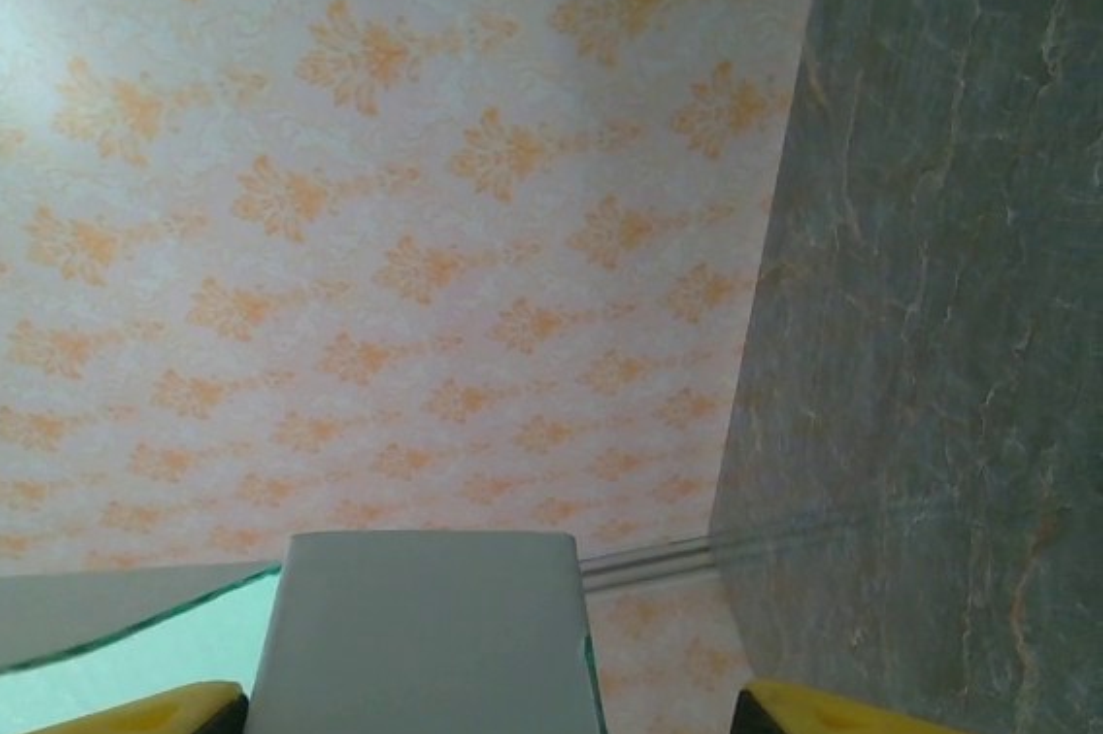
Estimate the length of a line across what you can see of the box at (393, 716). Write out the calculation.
Physical span ~ 4.1 cm
Endpoints: (249, 716), (601, 716)
Apparent span = 601 - 249 = 352 px
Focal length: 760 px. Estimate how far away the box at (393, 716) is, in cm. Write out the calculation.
Distance from the camera = focal length * physical span / apparent span = 760 * 4.1 / 352 = 8.9 cm
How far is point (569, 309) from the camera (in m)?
0.529
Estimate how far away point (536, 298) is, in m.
0.515
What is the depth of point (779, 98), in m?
0.411
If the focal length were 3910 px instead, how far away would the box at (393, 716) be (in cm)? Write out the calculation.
Distance from the camera = focal length * physical span / apparent span = 3910 * 4.1 / 352 = 45.5 cm
